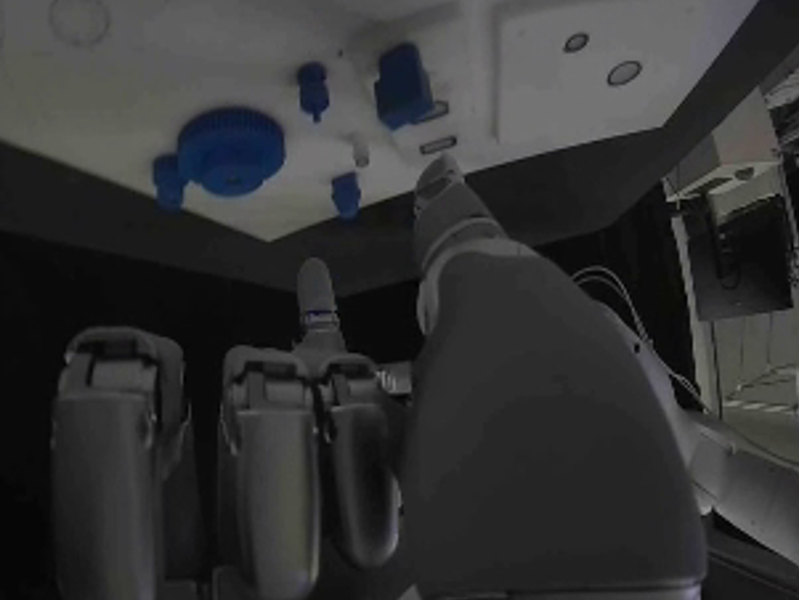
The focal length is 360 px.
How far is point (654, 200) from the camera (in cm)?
127.6
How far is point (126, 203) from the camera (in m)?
0.205
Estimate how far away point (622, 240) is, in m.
1.278
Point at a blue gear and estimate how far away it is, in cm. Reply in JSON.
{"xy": [224, 150], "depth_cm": 16.7}
